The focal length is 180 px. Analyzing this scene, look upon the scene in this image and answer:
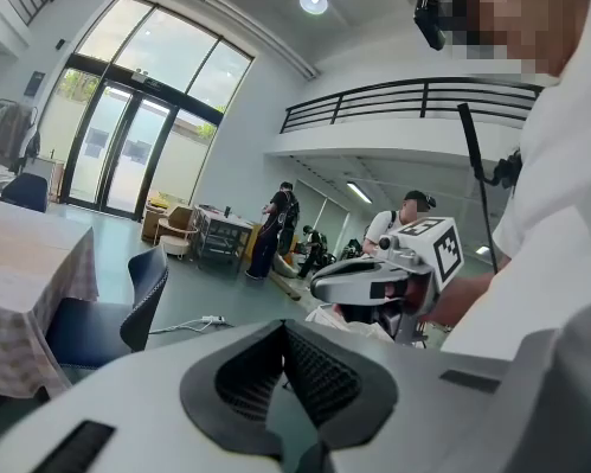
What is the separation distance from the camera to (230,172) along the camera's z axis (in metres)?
3.654

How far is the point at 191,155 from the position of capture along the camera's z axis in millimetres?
3256

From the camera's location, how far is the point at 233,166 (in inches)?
144.00

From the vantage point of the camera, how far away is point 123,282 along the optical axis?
4.278ft

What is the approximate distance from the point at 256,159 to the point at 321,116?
1.721m

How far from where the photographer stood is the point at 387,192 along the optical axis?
4284 millimetres

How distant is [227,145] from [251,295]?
311.4 centimetres

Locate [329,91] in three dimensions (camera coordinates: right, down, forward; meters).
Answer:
(0.760, -3.026, 3.125)

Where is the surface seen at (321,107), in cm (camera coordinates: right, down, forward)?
(56.4, -264.2, 318.4)

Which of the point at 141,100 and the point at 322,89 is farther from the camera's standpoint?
the point at 322,89

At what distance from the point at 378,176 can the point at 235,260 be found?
3.414 meters

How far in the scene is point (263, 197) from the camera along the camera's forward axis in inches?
169.40

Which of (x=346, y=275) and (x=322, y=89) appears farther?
(x=322, y=89)

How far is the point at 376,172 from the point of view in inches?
135.68

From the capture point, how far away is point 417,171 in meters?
2.678

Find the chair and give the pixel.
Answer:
(101, 330)

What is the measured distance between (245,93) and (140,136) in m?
2.411

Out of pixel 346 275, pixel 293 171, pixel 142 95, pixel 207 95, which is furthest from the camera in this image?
pixel 293 171
